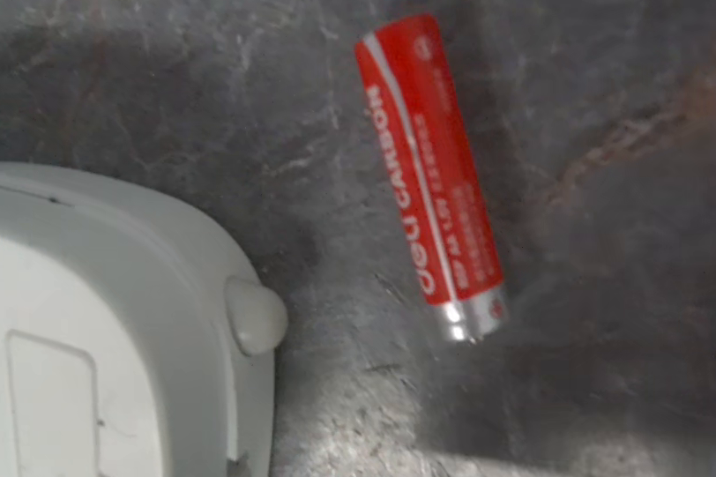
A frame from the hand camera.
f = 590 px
need width of the red battery The real-world width of the red battery is close to 1.3 centimetres.
